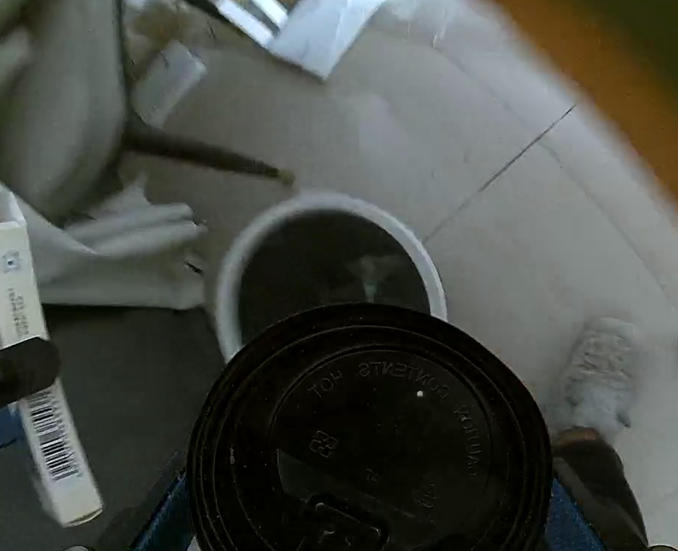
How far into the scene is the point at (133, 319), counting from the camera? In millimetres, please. Around 642 millimetres.
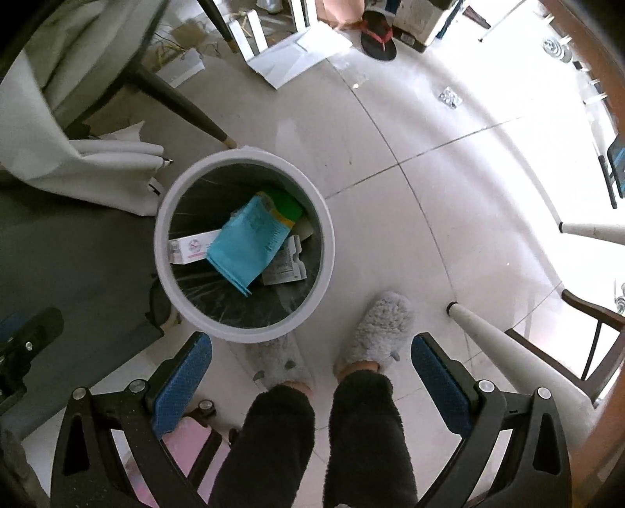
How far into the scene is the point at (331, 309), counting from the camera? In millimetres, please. Around 542 millimetres.
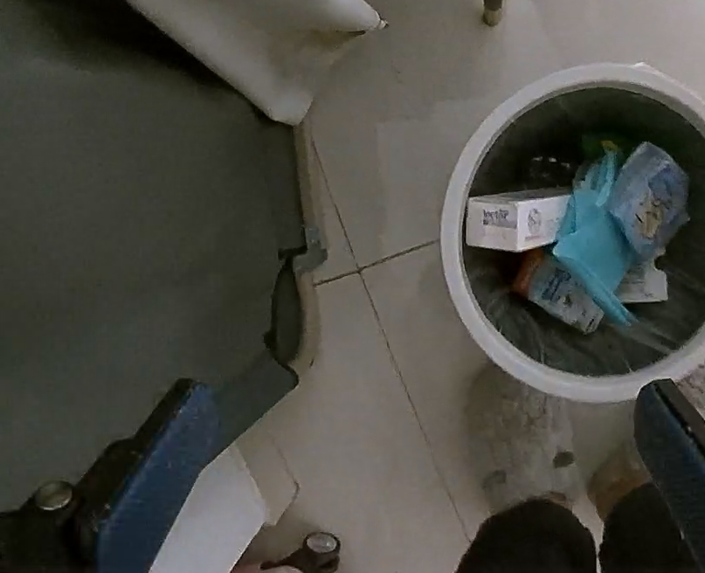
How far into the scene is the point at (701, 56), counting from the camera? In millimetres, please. Around 504 millimetres.
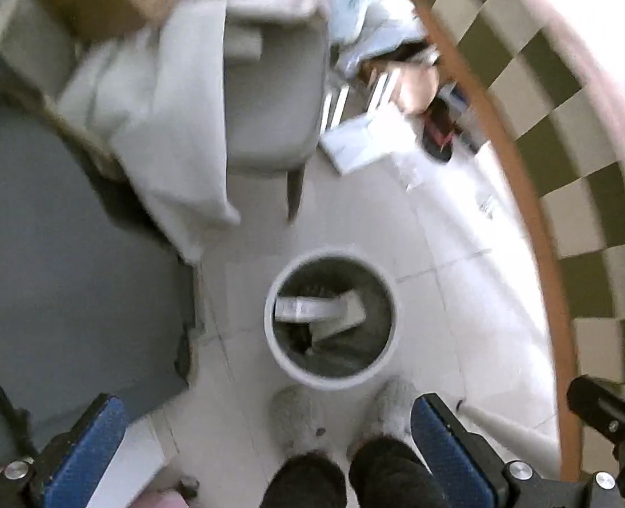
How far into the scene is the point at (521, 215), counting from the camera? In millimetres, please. Around 383 millimetres.
